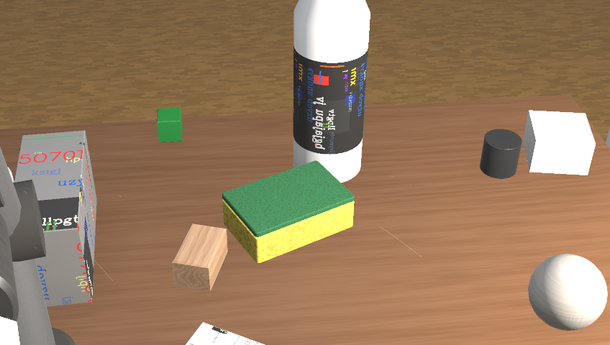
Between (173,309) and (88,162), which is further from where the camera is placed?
(88,162)

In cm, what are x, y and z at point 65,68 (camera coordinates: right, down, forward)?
(-71.2, -30.9, 254.2)

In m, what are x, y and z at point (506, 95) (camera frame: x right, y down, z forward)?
(0.576, -0.222, 2.448)

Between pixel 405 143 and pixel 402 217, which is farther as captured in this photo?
pixel 405 143

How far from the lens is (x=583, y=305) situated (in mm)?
719

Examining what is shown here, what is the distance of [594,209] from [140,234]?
18.59 inches

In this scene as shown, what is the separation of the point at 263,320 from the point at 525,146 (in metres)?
0.399

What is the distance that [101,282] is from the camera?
0.803 m

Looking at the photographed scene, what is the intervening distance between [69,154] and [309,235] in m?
0.244

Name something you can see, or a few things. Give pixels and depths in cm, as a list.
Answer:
- ball [567, 292]: 72.0 cm
- cylinder [500, 153]: 92.1 cm

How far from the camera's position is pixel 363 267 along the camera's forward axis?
2.702ft

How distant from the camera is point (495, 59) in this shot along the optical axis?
8.592 ft

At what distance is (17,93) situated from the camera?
2427 mm

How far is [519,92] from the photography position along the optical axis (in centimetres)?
246.2

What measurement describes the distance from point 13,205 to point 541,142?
0.584m

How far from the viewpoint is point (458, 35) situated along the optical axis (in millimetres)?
2743

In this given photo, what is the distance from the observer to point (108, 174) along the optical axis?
93.9 centimetres

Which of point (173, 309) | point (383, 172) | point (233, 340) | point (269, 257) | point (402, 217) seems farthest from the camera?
point (383, 172)
